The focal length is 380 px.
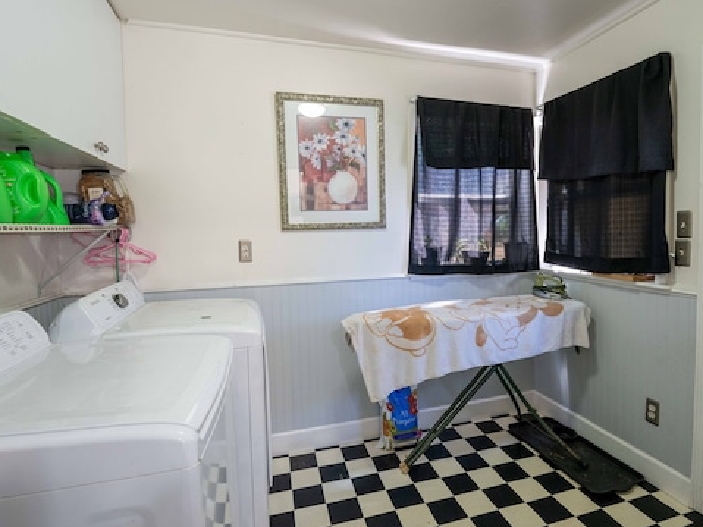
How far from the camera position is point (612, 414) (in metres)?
2.05

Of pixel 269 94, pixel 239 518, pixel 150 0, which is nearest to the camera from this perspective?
pixel 239 518

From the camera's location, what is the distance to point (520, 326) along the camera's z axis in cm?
198

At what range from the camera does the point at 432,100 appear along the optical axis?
229 cm

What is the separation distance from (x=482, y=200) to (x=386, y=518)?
1.84 meters

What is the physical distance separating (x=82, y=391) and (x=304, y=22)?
192cm

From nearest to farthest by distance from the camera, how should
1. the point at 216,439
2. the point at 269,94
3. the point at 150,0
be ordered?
the point at 216,439
the point at 150,0
the point at 269,94

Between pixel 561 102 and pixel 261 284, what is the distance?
2.11 m

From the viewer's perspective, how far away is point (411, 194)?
94.1 inches

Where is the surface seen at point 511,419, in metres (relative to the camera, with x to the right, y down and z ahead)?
(1.10, 1.06, 2.55)

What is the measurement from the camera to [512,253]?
2.48m

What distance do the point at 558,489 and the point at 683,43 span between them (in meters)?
2.20

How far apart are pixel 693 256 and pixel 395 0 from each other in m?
1.83

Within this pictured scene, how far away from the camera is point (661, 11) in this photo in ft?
5.51

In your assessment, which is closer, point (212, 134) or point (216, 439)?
point (216, 439)

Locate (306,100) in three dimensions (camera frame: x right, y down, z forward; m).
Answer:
(-0.25, -0.95, 2.20)

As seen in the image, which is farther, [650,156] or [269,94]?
[269,94]

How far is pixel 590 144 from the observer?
6.61ft

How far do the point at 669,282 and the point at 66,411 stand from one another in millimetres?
2311

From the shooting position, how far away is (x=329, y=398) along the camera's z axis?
237cm

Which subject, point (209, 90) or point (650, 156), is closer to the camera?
point (650, 156)

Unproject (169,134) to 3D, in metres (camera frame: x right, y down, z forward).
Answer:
(-0.96, -0.69, 2.09)

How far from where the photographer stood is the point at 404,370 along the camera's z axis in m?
1.87
